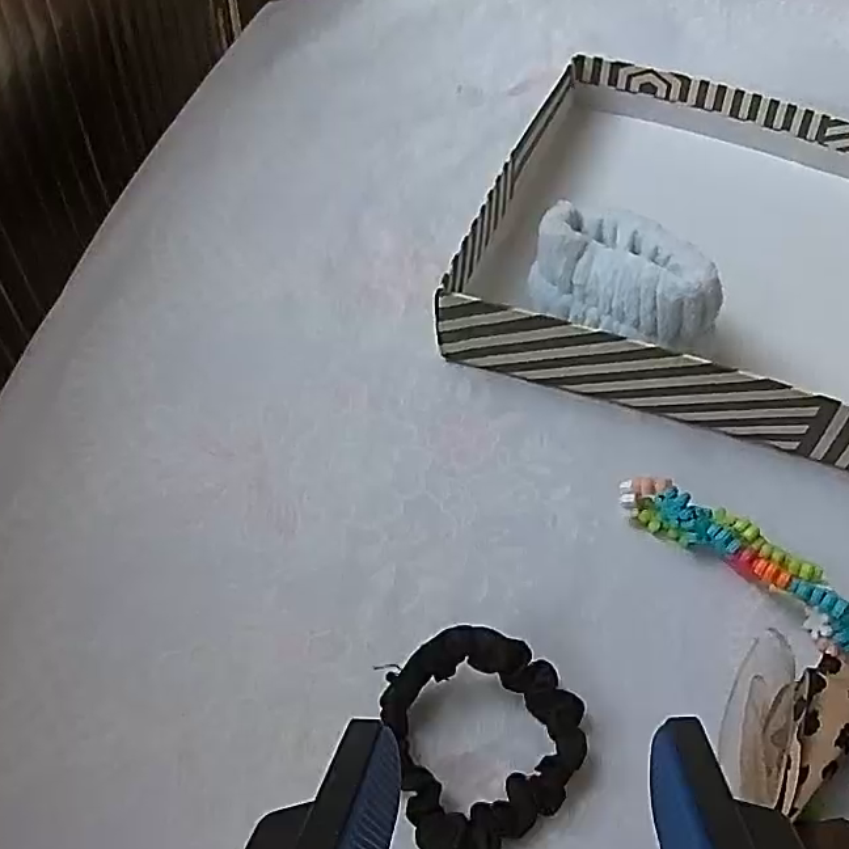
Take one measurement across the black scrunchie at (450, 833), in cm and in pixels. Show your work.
Real size ≈ 6.0 cm
Opposite edges: (410, 657), (536, 820)
Apparent size = √((536 - 410)² + (820 - 657)²) = 206 px
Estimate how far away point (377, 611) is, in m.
0.259
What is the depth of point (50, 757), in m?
0.223
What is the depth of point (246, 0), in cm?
60.5
